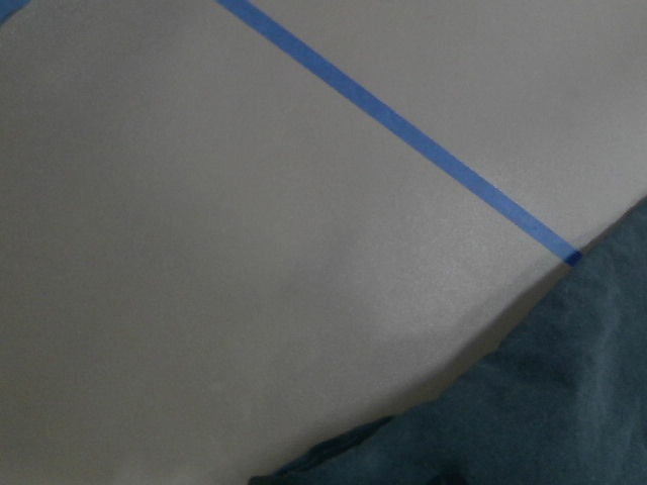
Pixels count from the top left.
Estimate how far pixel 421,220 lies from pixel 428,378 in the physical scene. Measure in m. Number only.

0.069

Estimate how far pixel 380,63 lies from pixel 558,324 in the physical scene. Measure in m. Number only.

0.149

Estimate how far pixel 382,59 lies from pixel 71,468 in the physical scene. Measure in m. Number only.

0.207

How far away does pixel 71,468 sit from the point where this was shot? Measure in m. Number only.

0.153

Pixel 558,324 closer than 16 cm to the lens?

Nope

